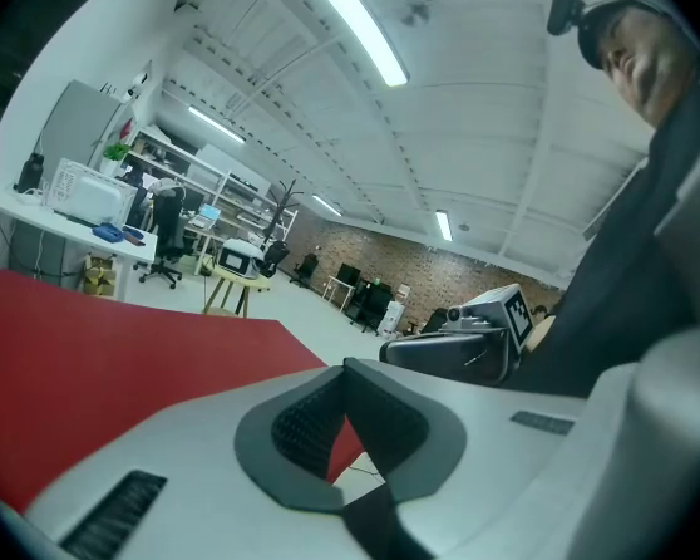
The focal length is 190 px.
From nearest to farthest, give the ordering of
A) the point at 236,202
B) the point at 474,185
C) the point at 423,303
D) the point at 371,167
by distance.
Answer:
the point at 474,185 → the point at 371,167 → the point at 236,202 → the point at 423,303

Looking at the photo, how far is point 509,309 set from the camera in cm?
17.3

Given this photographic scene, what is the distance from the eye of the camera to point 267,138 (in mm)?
3066

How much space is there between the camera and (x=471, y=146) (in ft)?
5.400

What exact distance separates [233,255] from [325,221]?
5.185 metres

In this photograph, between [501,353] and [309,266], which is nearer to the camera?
[501,353]

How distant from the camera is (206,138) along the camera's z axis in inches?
117.75

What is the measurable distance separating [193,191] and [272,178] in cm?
240.8

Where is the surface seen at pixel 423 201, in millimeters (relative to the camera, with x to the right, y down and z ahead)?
(1418, -1495, 3339)

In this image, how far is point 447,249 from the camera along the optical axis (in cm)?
412.1

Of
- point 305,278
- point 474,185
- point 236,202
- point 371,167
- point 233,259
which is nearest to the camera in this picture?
point 233,259

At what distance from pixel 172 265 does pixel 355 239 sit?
445.7 centimetres

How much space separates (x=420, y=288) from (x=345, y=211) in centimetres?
304.2

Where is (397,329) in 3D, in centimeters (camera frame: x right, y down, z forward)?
(111.4, 118.0, 436.8)

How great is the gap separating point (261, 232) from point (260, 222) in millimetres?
404

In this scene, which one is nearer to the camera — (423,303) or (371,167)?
(371,167)

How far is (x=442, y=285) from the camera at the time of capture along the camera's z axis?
13.514 feet

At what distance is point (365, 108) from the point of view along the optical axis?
156.9cm

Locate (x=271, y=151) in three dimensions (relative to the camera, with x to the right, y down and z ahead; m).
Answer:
(-1.764, -2.906, 3.550)

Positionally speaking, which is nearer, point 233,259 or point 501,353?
point 501,353

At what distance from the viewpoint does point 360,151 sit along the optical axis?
2.643 metres

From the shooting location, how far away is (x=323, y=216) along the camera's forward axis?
19.184 ft

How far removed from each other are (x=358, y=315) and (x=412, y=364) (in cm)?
449.4
